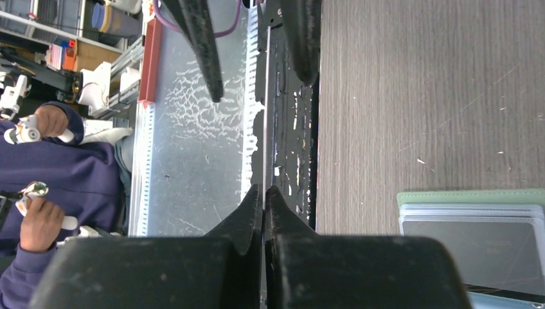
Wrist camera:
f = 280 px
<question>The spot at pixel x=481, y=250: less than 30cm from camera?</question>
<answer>yes</answer>
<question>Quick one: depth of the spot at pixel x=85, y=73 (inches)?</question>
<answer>It's 34.1in away.</answer>
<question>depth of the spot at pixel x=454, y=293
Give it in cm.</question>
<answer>Close to 3.0cm.</answer>
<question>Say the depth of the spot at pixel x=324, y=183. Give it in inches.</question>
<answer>12.8in from the camera.</answer>
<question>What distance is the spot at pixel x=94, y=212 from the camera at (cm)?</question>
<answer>Approximately 87.3cm.</answer>
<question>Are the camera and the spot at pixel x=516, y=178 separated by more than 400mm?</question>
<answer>no</answer>
